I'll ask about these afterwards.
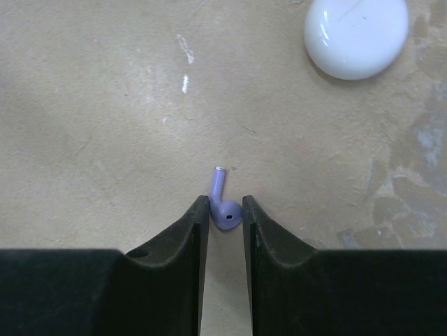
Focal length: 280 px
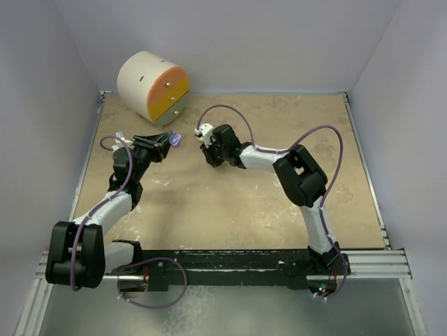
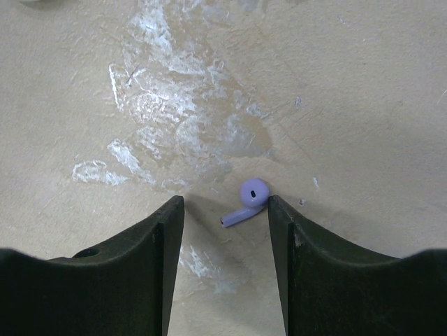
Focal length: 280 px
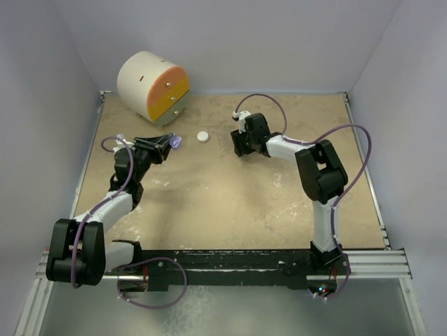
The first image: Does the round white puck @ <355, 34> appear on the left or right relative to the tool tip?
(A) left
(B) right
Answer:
(B) right
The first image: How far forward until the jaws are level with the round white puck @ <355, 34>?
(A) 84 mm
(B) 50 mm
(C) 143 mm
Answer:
(B) 50 mm
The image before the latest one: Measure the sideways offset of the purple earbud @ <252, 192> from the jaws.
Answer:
right by 15 mm
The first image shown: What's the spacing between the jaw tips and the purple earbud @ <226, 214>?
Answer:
7 mm
